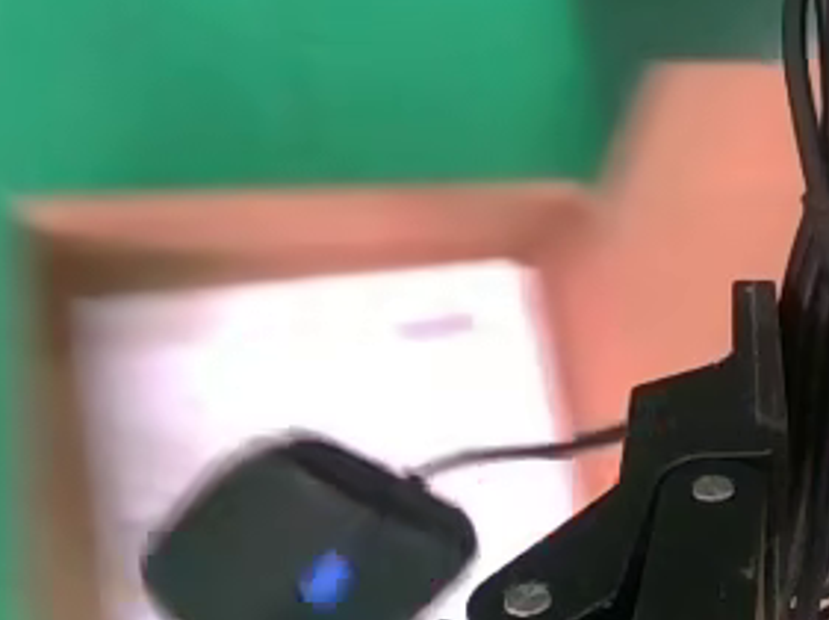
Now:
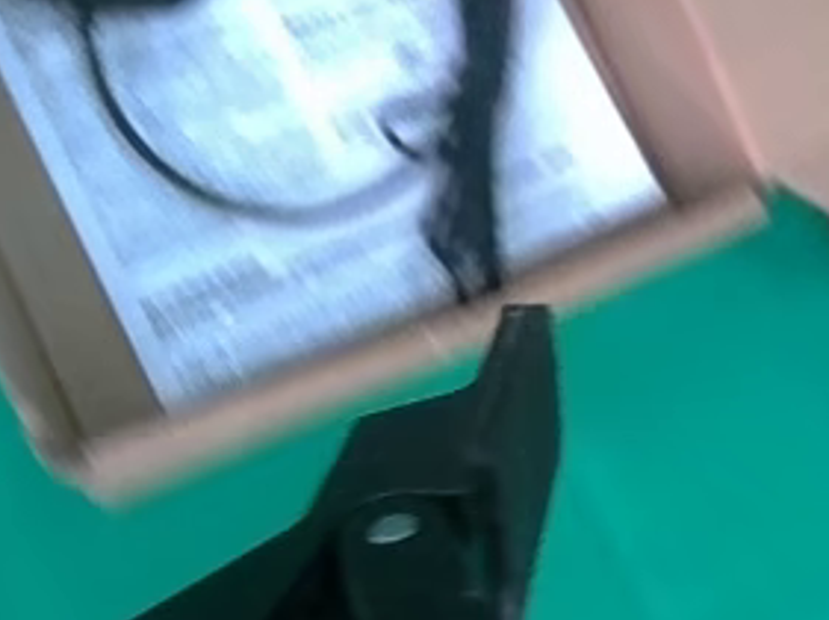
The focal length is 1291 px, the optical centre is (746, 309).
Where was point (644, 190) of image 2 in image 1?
out of view
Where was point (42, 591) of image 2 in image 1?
out of view
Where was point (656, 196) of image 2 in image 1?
out of view
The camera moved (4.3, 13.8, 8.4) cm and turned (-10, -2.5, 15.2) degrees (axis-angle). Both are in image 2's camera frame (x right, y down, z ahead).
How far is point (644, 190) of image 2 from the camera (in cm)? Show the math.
In image 1: out of view, so can't triangulate
Depth by eye ≈ 37.6 cm
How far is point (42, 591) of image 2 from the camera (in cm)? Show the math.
In image 1: out of view, so can't triangulate
Depth by eye ≈ 30.9 cm
